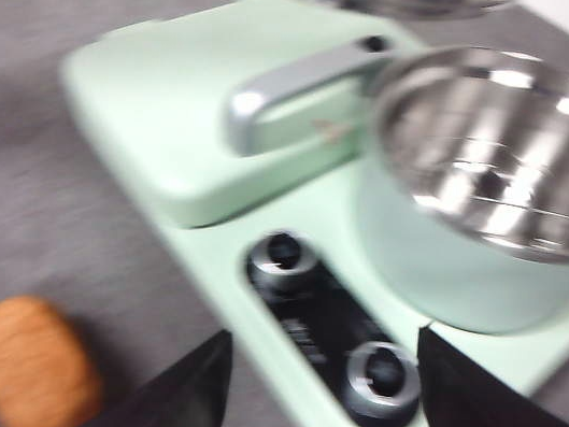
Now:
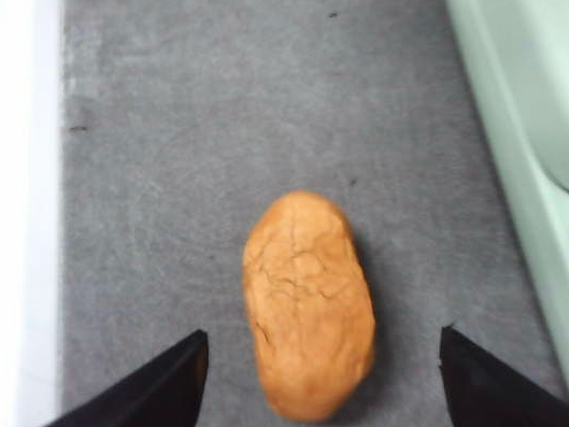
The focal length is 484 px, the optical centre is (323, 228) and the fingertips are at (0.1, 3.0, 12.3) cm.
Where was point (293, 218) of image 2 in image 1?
[1, 317]
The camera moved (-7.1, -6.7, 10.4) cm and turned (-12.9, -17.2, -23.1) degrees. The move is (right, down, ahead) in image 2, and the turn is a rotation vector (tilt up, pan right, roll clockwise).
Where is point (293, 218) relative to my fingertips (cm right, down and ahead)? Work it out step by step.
In image 1: (1, 317)
Lens distortion: small
With the camera's turn undone = (1, 317) rotated by (12.9, 17.2, 23.1) degrees = (188, 115)
Shift in x = 188 - 293 = -105 px
Pixels from centre = 188 - 323 = -135 px
Depth = (focal length * move right - pixels from centre * move ahead) / shift = (484 * (-7.1) - (-135) * 10.4) / (-105) = (-3436.4 - (-1404)) / (-105) = -2032.4 / (-105) = 19.4 cm
Right of the camera = (x - centre x) * depth / focal length = (293 - 323) * 19.4 / 484 = -1.2 cm
Down from the camera = (y - centre y) * depth / focal length = (218 - 228) * 19.4 / 484 = -0.4 cm
Offset = (right, down, depth) - fingertips = (-1.2, -0.4, 19.4) - (0.1, 3.0, 12.3) = (-1.3, -3.4, 7.1) cm
Between the fingers? no
